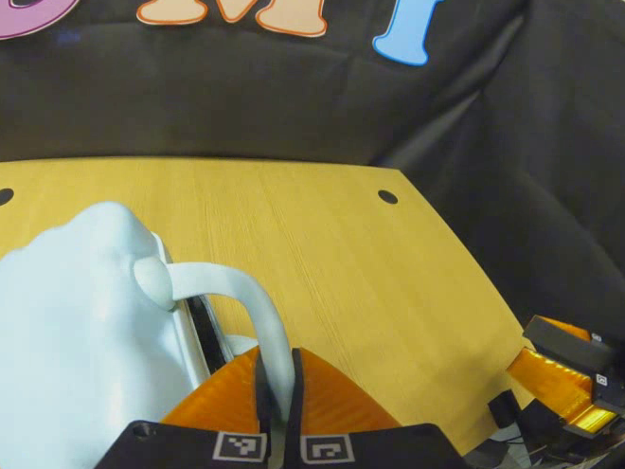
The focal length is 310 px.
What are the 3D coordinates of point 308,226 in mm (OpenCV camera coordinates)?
(-8, -16, 551)

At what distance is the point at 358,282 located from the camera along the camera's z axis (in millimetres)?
486

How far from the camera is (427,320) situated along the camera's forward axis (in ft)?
1.53

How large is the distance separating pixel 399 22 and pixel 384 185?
0.46m

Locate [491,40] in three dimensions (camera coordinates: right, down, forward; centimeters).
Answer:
(53.2, -62.0, 58.0)

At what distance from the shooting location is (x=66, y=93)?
13.72 inches

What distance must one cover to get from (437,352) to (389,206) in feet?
1.28

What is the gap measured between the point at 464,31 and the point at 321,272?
2.488 ft

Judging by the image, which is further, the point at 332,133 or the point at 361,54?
the point at 332,133

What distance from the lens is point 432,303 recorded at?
498 mm

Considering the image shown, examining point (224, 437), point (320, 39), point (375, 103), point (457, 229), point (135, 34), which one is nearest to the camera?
point (224, 437)

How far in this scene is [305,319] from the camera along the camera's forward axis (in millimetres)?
406

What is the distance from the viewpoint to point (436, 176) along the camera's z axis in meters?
0.83

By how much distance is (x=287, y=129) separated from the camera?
0.62 meters

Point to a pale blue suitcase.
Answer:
[60, 356]

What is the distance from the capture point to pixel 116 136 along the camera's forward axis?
18.67 inches

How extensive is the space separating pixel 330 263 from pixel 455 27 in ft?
2.33

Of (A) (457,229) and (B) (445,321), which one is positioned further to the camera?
(A) (457,229)

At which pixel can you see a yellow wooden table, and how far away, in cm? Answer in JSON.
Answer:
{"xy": [325, 261], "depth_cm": 49.8}
